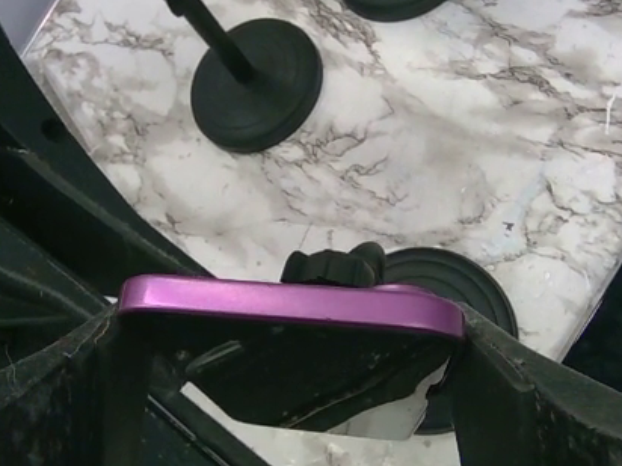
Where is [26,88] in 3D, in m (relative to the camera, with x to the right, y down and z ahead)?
(-0.088, -0.045, 0.185)

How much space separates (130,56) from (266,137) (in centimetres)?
19.0

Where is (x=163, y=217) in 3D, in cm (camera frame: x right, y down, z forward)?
(-11.8, -1.2, 47.8)

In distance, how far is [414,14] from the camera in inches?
17.01

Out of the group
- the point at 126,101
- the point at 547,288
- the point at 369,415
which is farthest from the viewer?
the point at 126,101

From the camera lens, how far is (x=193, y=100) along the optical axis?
18.81 inches

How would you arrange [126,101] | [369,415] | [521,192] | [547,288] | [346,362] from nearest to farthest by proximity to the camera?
1. [346,362]
2. [369,415]
3. [547,288]
4. [521,192]
5. [126,101]

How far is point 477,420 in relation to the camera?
0.114 meters

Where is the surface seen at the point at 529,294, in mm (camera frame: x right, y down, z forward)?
(130, 37, 350)

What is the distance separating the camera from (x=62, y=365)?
0.100 metres

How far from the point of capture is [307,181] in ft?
1.423

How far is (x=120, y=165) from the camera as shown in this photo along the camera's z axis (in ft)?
1.684

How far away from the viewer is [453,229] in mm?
380

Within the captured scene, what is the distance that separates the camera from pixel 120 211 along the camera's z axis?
18.5cm

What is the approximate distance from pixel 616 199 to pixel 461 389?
26.9 cm

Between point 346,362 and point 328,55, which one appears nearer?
point 346,362

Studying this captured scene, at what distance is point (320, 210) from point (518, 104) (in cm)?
15.0

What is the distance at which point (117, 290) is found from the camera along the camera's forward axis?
0.200 metres

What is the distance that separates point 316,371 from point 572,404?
0.203ft

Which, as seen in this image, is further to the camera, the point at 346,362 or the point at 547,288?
the point at 547,288

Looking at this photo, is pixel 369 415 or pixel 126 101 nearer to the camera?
pixel 369 415

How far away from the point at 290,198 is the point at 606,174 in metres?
0.210
